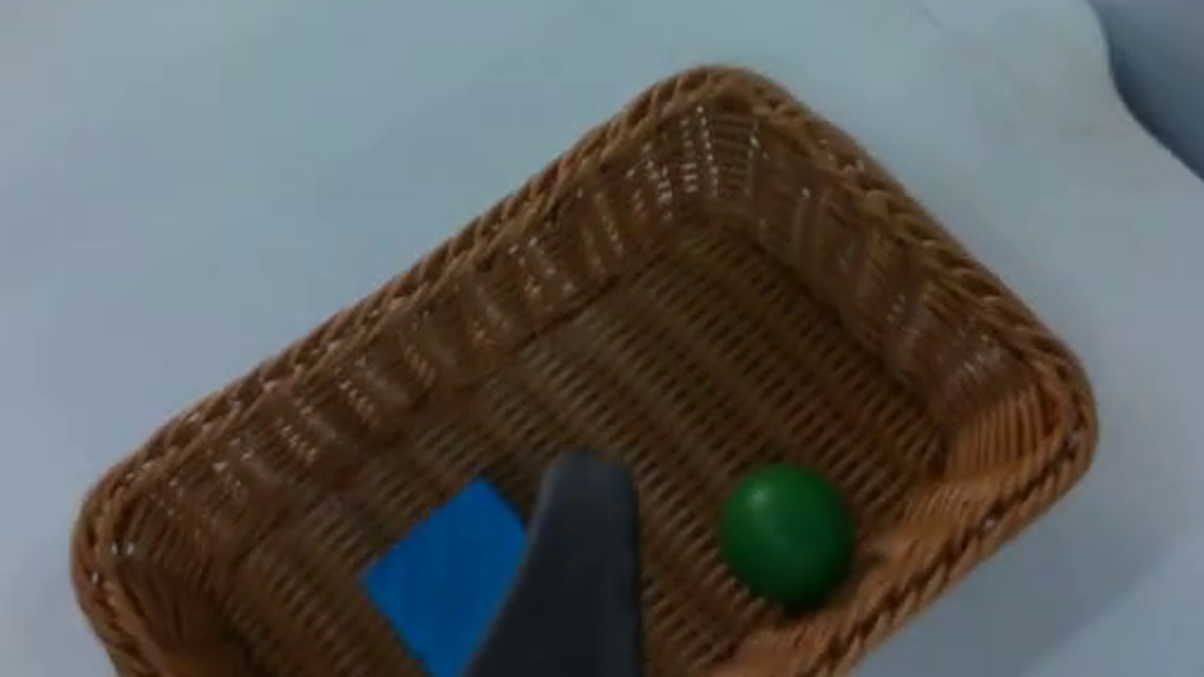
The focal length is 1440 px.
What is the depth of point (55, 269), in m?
0.565
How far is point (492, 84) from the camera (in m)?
0.595
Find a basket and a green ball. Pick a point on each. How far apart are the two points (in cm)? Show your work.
Basket: pixel (388, 307), depth ≈ 49.0 cm
Green ball: pixel (789, 533), depth ≈ 46.3 cm
Offset across the image ≈ 14.8 cm
Depth offset = 49.0 − 46.3 = 2.7 cm
Straight-line distance = √(offset across the image² + depth offset²) = √(14.8² + 2.7²) = 15.0 cm
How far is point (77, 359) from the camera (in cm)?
54.9
